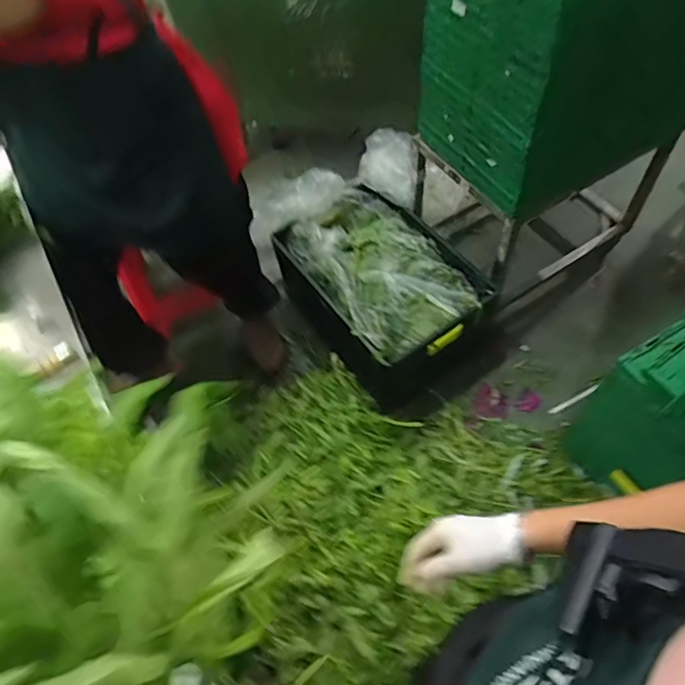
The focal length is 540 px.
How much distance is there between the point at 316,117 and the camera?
2054 millimetres

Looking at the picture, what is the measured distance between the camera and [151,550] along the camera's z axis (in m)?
0.259

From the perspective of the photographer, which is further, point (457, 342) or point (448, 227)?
point (448, 227)

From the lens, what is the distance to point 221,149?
1003 millimetres

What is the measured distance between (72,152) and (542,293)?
130.7 centimetres

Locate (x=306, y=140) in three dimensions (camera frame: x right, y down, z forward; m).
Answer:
(-0.145, -0.818, 2.200)

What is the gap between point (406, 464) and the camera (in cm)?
121.3

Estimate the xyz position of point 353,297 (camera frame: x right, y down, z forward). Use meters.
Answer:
(0.030, -0.119, 1.449)

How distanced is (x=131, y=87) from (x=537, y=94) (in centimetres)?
73.2

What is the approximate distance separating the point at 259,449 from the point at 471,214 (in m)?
1.187

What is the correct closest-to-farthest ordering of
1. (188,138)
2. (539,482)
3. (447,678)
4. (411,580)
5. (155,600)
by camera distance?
(155,600), (447,678), (411,580), (188,138), (539,482)

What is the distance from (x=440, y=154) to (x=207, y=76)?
0.716 m

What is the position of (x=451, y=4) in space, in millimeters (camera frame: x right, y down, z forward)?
(225, -695, 1119)

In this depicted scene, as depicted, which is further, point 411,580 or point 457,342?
point 457,342

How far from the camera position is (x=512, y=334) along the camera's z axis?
1722mm

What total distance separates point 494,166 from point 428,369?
0.617 m

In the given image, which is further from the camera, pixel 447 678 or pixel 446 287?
pixel 446 287

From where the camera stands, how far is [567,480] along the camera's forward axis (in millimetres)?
1426

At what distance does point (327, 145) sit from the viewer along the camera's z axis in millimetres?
2175

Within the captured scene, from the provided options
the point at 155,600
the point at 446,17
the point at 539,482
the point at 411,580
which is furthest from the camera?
the point at 539,482

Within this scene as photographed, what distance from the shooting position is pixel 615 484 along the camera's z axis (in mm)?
1236

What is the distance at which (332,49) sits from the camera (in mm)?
1727

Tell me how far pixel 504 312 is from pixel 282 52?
1.160 metres
